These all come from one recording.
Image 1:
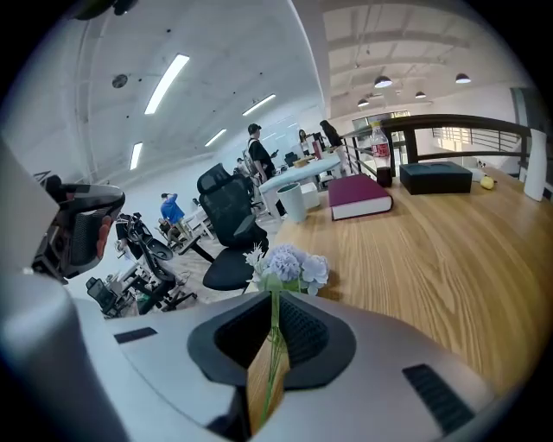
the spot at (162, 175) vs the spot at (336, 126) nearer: spot at (162, 175)
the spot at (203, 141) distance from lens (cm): 492
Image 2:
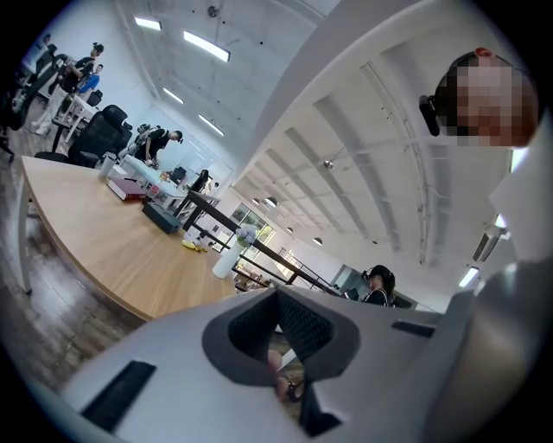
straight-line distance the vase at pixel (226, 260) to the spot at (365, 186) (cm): 392
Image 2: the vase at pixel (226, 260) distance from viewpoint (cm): 74
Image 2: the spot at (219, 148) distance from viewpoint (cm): 500
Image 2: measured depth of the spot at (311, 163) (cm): 380
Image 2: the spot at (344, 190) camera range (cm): 400
